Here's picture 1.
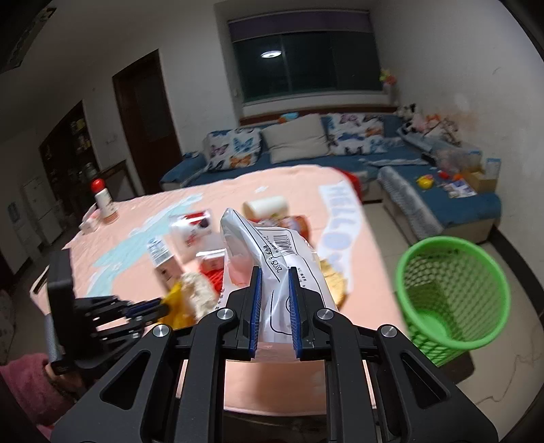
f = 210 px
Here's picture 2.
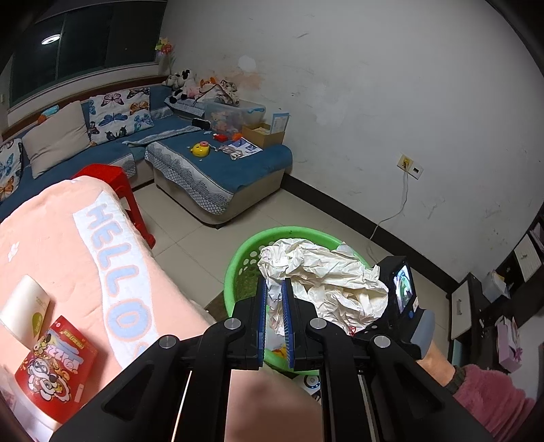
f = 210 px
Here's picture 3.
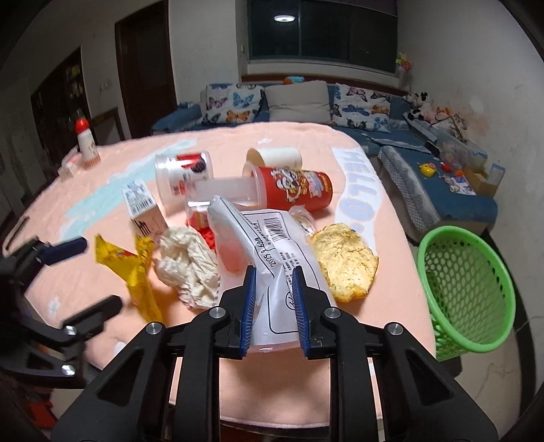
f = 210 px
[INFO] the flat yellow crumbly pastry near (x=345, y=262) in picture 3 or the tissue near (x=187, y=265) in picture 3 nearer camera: The tissue
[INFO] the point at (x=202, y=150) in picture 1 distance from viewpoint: 2.3 m
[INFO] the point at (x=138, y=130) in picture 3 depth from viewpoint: 2.2 m
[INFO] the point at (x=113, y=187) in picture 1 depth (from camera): 2.6 m
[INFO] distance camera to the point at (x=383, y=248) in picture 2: 1.4 m
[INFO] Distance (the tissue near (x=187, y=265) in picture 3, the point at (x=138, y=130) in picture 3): 3.0 m
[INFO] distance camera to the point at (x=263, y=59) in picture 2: 1.2 m
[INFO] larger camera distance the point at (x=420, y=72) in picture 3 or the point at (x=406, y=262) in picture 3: The point at (x=420, y=72) in picture 3
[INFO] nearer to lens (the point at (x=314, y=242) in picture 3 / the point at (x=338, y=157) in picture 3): The point at (x=314, y=242) in picture 3
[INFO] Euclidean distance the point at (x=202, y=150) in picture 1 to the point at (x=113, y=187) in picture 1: 1.7 m
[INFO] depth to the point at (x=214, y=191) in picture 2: 1.0 m
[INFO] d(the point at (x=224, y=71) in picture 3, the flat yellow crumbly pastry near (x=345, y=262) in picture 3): 2.3 m
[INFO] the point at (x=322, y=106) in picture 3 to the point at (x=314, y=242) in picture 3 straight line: 1.9 m
